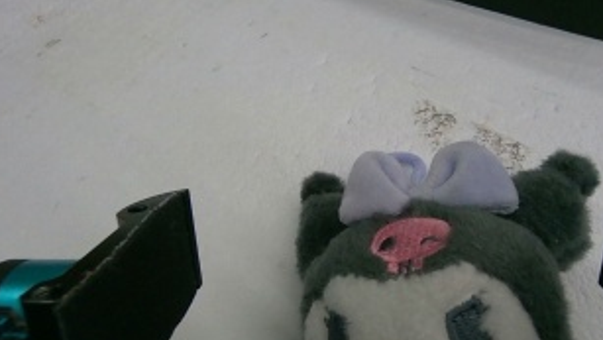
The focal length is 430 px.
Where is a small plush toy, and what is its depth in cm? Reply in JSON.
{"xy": [437, 285], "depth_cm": 8.5}
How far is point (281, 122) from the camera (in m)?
0.191
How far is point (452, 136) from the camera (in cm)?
17.7
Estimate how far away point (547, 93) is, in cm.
18.5
